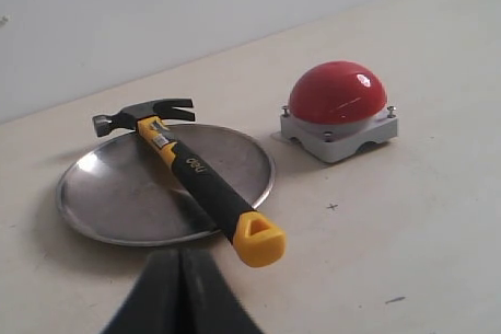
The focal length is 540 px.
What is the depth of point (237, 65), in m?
0.766
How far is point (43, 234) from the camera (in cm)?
48.2
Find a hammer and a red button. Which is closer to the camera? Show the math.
Hammer: at (257, 239), depth ≈ 35.9 cm
Red button: at (337, 93), depth ≈ 50.6 cm
Comparison: 35.9 < 50.6
Answer: hammer
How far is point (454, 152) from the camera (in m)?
0.504
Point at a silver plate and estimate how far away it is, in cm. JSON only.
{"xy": [118, 195], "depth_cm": 51.1}
